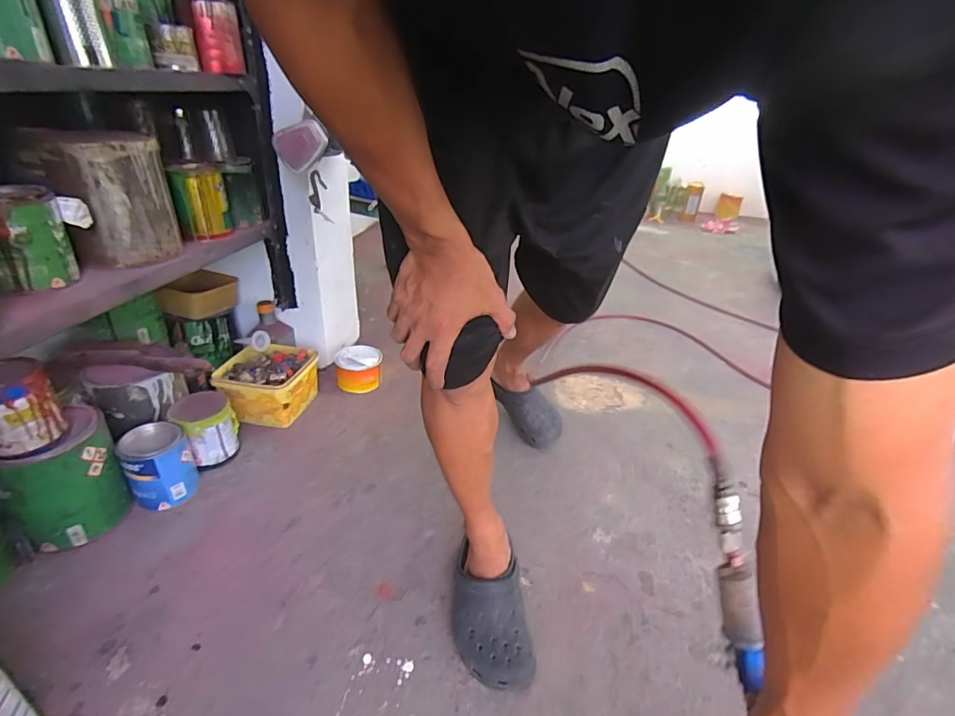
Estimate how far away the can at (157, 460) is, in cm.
87.1
